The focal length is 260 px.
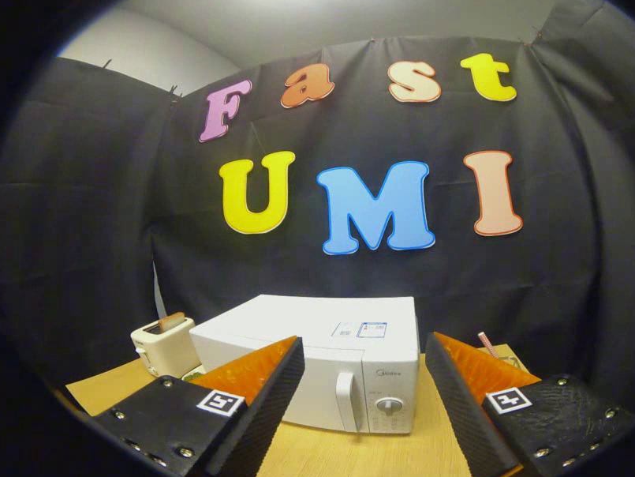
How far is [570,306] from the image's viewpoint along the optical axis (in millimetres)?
435

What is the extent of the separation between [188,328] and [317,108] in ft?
2.993

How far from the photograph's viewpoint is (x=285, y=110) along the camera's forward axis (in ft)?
2.778

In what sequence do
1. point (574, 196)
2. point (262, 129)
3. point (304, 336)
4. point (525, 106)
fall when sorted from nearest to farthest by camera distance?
point (304, 336), point (574, 196), point (525, 106), point (262, 129)

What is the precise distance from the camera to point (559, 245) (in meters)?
0.484

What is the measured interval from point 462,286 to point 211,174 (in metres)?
1.000

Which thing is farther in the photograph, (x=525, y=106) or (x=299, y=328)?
(x=525, y=106)

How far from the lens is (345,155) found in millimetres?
762

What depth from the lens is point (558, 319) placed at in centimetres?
45.8

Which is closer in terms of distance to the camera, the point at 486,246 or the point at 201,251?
the point at 486,246

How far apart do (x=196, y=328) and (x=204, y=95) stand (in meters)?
1.192

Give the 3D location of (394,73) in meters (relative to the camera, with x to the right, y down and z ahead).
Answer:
(0.235, -0.670, 0.707)

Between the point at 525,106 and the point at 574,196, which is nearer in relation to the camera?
the point at 574,196

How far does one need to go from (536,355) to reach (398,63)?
1.235 m

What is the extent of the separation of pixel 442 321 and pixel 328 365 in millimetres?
482

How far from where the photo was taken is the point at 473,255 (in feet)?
2.034

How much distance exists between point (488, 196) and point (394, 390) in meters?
0.625

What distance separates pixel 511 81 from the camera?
53.9cm

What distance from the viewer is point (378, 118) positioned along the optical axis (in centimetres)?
72.5

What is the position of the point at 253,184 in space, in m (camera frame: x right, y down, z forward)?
(-0.231, -0.215, 0.880)

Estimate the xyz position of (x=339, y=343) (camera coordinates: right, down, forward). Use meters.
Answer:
(0.027, 0.179, 0.354)

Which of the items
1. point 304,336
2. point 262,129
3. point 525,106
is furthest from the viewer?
point 262,129

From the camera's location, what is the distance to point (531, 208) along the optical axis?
541 millimetres
